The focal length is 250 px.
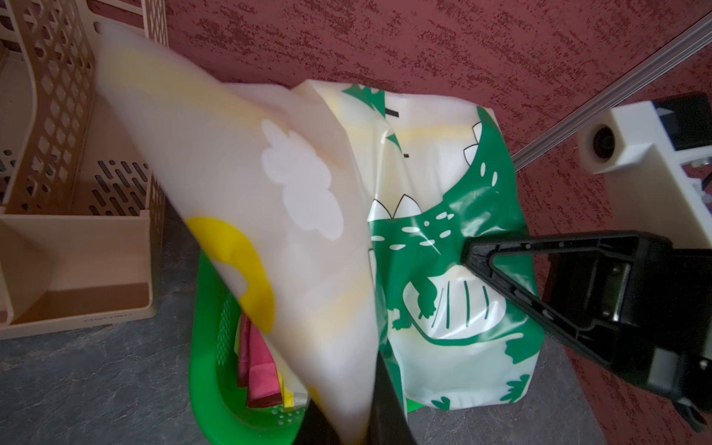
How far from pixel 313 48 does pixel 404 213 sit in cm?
33.8

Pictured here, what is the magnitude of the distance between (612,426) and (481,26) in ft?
2.70

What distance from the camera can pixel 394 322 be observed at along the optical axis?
15.6cm

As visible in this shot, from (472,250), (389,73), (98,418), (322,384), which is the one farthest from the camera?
(389,73)

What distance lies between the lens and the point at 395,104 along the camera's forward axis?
161mm

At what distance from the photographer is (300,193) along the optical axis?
69 mm

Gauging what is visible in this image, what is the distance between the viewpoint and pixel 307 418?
0.06 m

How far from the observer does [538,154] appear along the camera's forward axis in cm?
70.0

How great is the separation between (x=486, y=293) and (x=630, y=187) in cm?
10.7

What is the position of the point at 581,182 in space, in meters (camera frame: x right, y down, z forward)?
(0.569, -0.089, 0.621)

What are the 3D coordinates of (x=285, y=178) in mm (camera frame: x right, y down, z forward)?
(-18, -11, 67)

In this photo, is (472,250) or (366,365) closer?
(366,365)

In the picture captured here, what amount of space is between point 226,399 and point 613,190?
312mm

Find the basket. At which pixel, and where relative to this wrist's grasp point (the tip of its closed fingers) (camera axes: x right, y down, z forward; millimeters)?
(204,347), offset (-115, 42, 98)

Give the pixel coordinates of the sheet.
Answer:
[308,193]

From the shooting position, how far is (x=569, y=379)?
0.54 meters

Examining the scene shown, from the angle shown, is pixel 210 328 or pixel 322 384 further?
pixel 210 328

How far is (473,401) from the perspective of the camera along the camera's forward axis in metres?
0.18

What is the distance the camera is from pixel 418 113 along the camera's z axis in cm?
16.6
